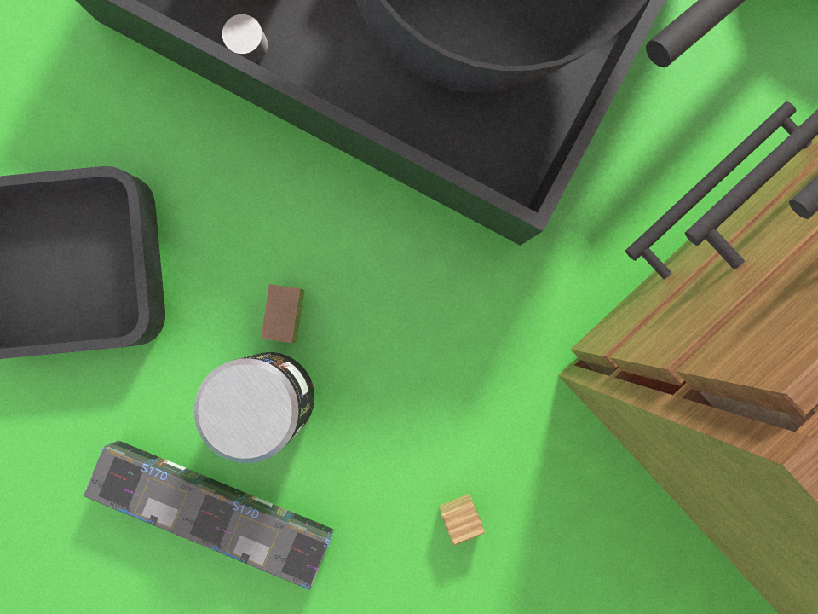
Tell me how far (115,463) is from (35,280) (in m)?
0.169

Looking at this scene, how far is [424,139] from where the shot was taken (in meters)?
0.701

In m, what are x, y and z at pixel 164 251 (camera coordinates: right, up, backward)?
(-0.204, 0.046, -0.703)

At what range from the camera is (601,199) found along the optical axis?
703 mm

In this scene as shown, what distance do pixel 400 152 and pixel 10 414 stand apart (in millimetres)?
398

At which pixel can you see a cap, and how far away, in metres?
(244, 37), 0.673 metres

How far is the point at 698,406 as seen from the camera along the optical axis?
38.7 cm

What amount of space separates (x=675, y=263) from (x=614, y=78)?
0.498ft

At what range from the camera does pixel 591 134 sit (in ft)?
1.914

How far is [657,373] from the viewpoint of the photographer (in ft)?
1.506

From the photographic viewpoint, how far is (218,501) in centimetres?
66.4

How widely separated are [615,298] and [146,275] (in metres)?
0.380

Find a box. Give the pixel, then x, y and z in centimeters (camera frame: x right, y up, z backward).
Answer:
[209, 512], at (-15.7, -16.2, -66.4)

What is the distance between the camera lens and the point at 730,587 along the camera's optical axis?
700 mm

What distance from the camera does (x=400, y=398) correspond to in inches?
27.61

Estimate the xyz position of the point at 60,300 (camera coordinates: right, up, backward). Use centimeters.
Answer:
(-28.9, 0.5, -69.9)

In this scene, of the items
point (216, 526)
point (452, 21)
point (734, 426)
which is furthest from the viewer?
point (216, 526)

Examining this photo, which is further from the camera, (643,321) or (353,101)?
(353,101)

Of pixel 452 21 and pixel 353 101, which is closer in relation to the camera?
pixel 452 21
